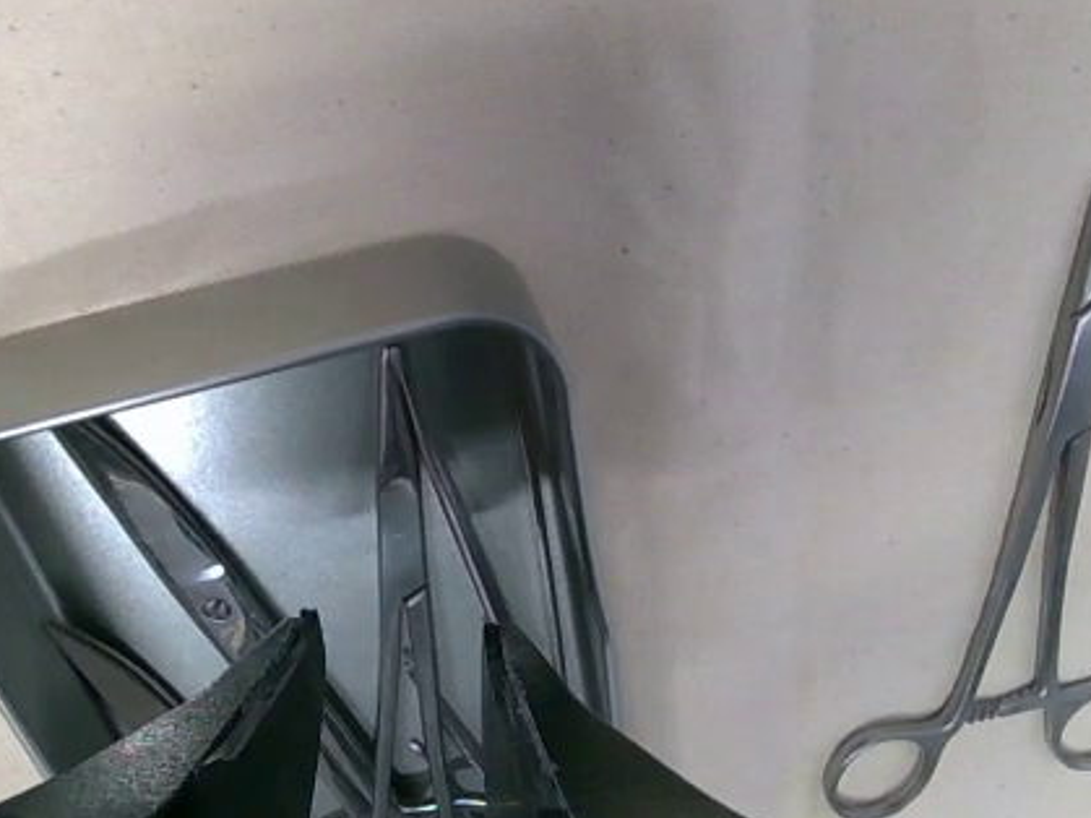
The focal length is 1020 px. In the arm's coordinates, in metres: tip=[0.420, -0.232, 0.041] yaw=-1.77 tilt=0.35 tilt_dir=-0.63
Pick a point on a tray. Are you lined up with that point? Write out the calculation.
Tray: at (233, 319)
Spot straight below the gripper: (382, 547)
Error right in the image ≈ -0.020 m
Error up in the image ≈ 0.044 m
Image right, in the arm's axes = (cos(yaw), sin(yaw)) = (cos(-1.77), sin(-1.77)) = (-0.198, -0.980)
Image up, in the arm's axes = (-sin(yaw), cos(yaw)) = (0.980, -0.198)
Move = error right · image right + error up · image up = -0.020 · (-0.198, -0.980) + 0.044 · (0.980, -0.198) = (0.047, 0.011) m
Target = tip + move = (0.420, -0.232) + (0.047, 0.011) = (0.467, -0.221) m
Length of the move = √(0.047² + 0.011²) = 0.048 m
Lined up (within 0.02 m)? 0.048 ≥ 0.02, so no
